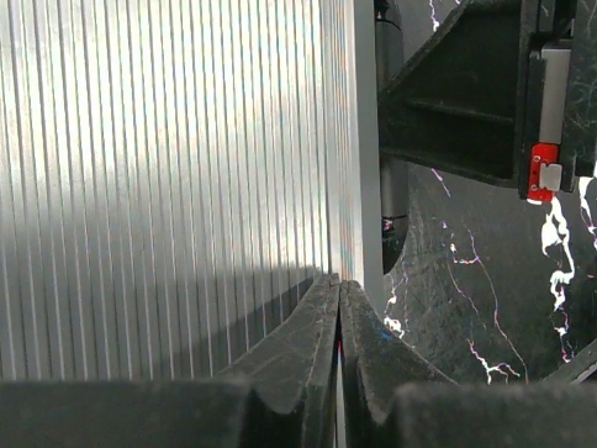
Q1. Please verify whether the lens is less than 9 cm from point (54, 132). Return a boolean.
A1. False

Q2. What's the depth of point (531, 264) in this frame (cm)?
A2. Looks like 29.9 cm.

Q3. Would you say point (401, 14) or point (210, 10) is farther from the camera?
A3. Point (401, 14) sits farther back.

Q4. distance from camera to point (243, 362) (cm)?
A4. I'd say 8.9 cm.

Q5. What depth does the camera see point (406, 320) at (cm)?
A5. The camera is 27.3 cm from point (406, 320).

